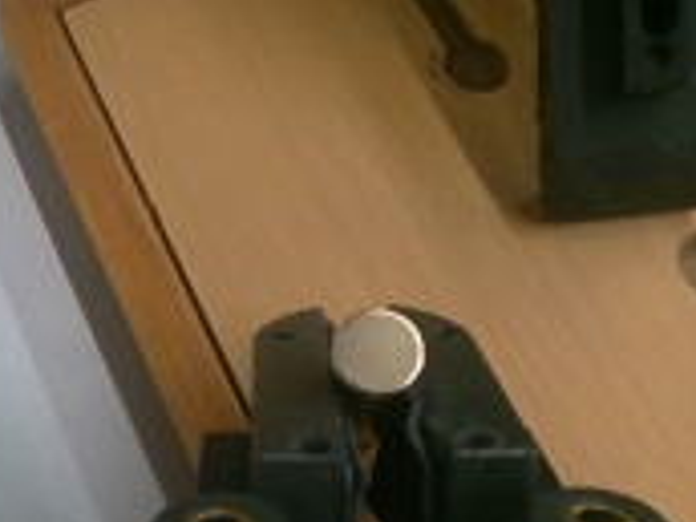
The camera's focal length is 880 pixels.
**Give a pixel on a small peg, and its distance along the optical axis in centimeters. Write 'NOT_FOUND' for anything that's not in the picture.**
x=378, y=354, 8 cm

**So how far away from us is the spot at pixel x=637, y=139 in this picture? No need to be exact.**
9 cm.

